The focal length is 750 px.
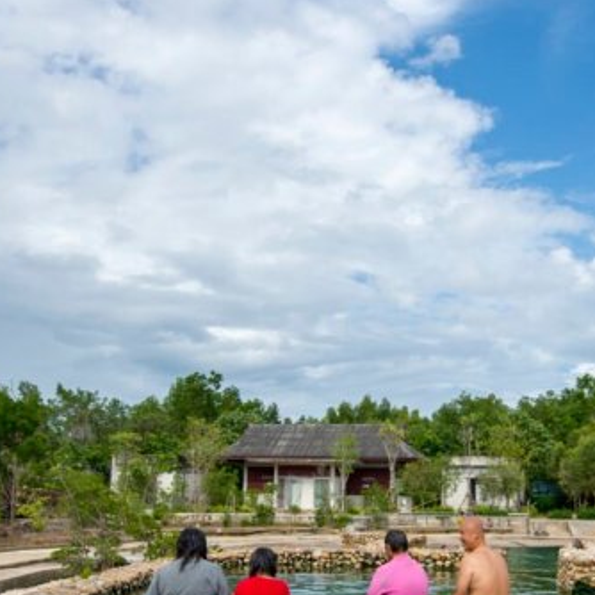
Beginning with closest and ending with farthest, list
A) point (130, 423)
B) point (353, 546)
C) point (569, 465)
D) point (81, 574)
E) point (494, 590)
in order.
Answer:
point (494, 590), point (81, 574), point (353, 546), point (569, 465), point (130, 423)

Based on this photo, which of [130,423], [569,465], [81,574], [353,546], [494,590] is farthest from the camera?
[130,423]

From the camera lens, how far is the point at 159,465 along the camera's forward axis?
34702 millimetres

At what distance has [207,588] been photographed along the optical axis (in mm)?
5630

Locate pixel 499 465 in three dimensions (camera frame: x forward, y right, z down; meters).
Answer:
(32.57, 9.20, 7.72)

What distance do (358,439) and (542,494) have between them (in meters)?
10.4

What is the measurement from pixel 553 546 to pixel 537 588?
26.0 feet

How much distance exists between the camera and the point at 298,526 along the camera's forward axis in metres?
27.1

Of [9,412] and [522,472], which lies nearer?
[9,412]

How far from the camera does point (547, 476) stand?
37.7m

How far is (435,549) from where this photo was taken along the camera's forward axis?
1837cm

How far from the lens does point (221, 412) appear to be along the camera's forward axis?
5332 cm

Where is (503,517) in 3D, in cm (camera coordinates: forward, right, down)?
(2777, 805, 867)

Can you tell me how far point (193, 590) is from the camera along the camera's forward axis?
18.5ft

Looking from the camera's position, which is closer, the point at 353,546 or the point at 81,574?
the point at 81,574

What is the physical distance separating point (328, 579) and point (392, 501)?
55.1 ft

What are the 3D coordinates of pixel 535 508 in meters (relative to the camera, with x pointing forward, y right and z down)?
(34.19, 11.50, 10.27)

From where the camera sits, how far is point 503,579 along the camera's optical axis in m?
6.42

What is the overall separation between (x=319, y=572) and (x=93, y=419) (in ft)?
141

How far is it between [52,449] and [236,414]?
20465 millimetres

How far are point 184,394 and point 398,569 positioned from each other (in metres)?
48.3

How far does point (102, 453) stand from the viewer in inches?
1618

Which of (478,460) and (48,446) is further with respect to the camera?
(478,460)
